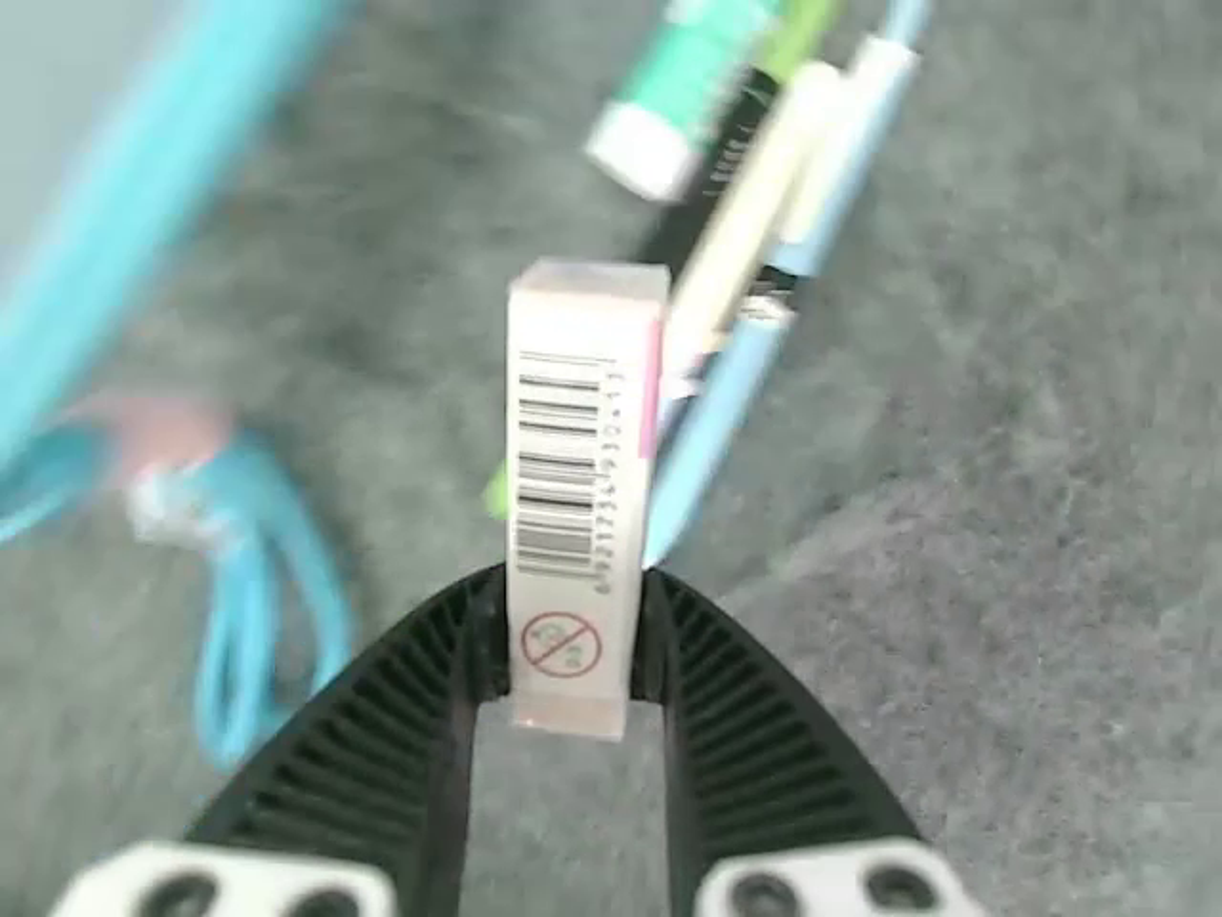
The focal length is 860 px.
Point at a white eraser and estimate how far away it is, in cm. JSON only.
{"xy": [575, 480], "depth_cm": 10.9}
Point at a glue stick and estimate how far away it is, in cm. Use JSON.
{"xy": [697, 98], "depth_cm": 17.8}
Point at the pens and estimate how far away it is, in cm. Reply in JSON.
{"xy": [764, 251], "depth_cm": 19.5}
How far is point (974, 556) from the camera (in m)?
0.221
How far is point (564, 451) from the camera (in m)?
0.107
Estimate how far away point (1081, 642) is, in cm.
22.9
